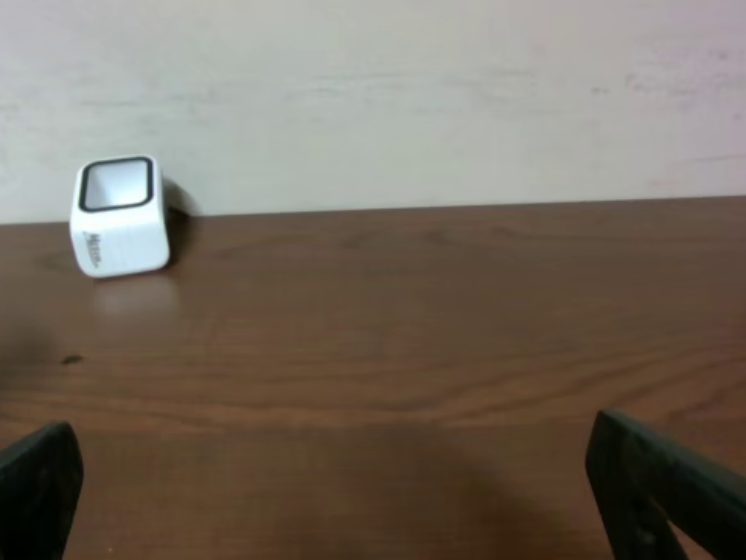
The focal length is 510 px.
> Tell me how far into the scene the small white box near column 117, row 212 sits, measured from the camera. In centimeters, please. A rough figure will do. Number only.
47
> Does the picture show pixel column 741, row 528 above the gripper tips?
no
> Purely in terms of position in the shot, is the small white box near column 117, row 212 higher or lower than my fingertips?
higher
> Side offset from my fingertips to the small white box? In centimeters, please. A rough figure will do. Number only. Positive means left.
20
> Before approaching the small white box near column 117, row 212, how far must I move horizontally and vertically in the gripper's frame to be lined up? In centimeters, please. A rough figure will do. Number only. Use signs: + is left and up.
[20, -7]
